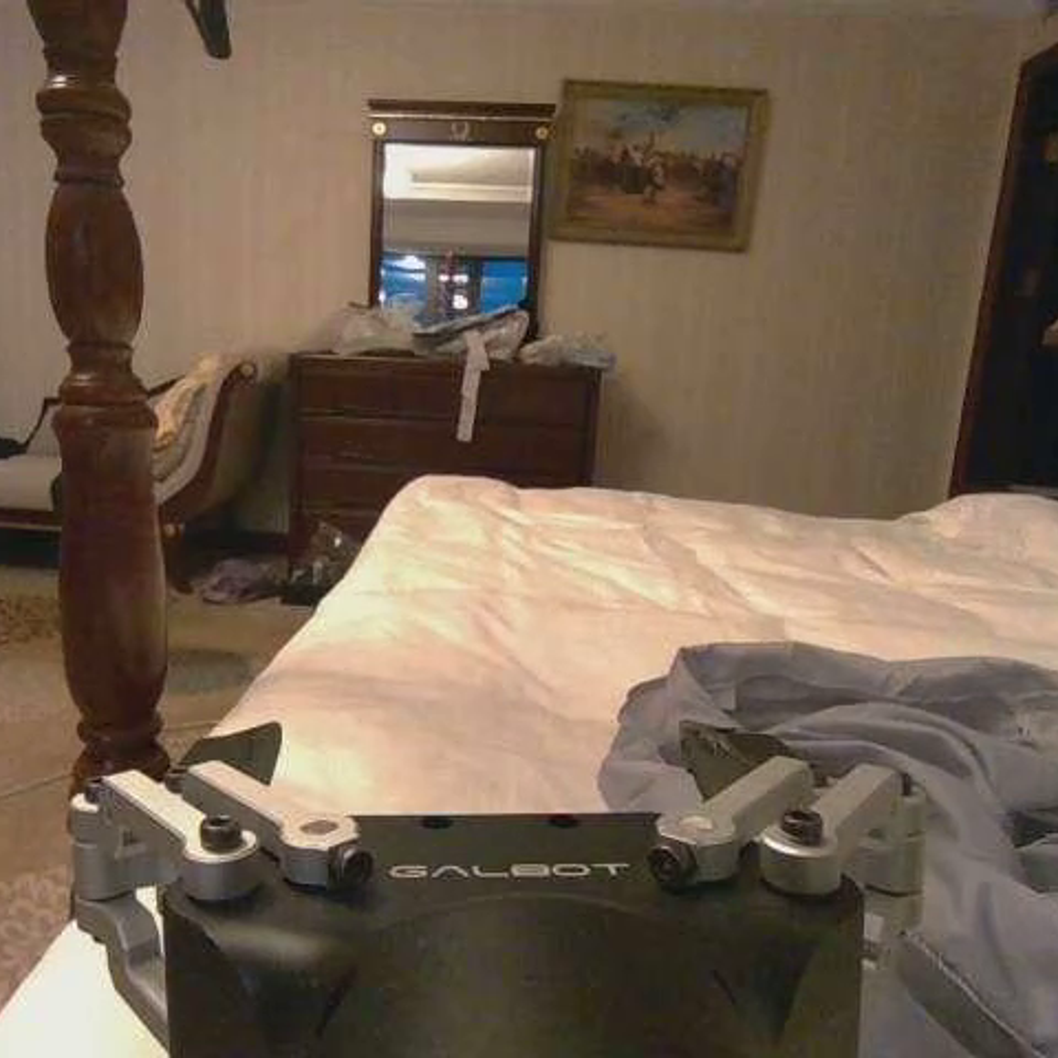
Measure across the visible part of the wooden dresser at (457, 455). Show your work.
Actual size ≈ 115.7 cm
Edge pixels: (294, 455), (594, 455)
Size in pixels = 594 - 294 = 300 px
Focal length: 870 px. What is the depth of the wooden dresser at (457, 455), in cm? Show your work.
Distance from the camera = focal length × actual size / size in pixels = 870 × 115.7 / 300 = 335.5 cm
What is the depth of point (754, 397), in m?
3.726
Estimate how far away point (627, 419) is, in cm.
378.0
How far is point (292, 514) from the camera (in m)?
3.453
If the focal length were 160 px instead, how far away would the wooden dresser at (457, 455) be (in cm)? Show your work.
Distance from the camera = focal length × actual size / size in pixels = 160 × 115.7 / 300 = 61.7 cm
